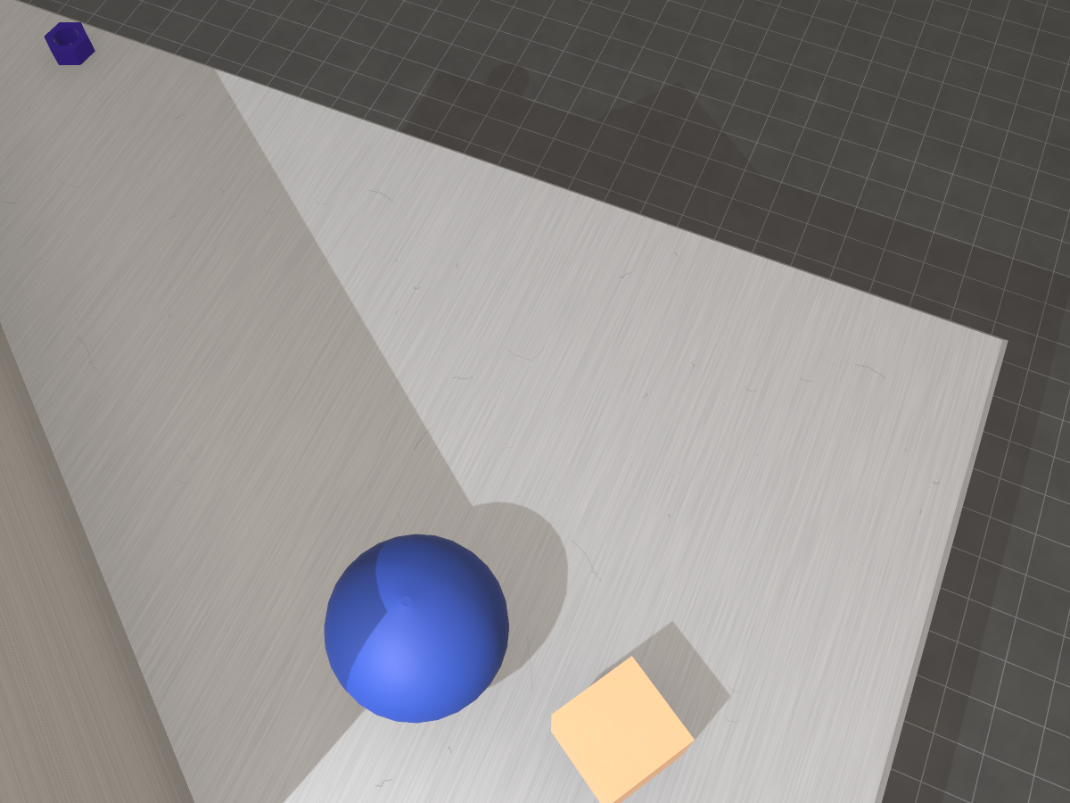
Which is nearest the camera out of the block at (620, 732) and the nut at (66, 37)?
The block.
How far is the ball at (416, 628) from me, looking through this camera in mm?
223 mm.
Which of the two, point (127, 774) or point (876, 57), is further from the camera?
Point (876, 57).
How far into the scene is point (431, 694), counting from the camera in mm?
226 mm.
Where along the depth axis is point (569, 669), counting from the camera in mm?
260 mm.
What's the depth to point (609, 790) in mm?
226 mm.
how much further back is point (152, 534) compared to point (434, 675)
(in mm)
53 mm.
